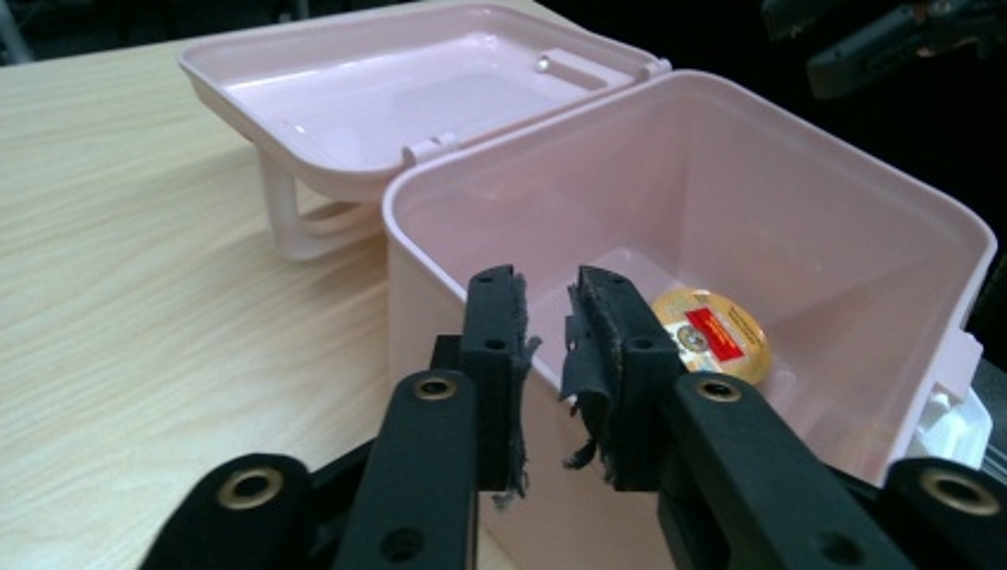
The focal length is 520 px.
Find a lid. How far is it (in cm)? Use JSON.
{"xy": [369, 89], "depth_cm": 28.8}
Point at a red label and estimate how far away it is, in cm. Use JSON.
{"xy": [725, 350], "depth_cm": 27.7}
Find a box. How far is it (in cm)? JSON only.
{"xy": [575, 155], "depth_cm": 24.4}
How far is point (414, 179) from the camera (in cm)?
17.5
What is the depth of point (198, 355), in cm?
25.1
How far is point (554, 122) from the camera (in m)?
0.215
